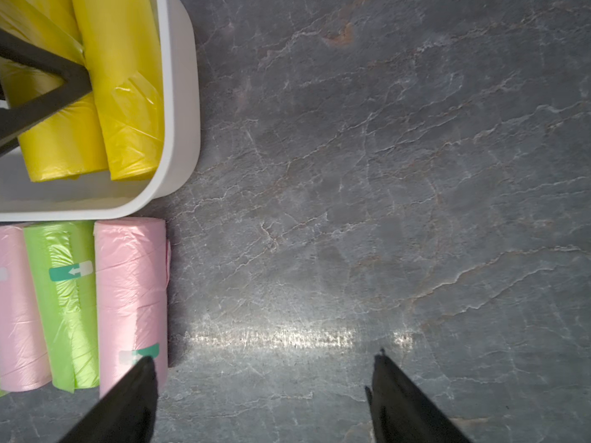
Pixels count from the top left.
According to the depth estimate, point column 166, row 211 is 223 mm from the camera.
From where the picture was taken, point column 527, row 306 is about 211 mm away.
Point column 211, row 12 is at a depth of 201 mm.
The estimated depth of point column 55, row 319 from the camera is 198 mm.
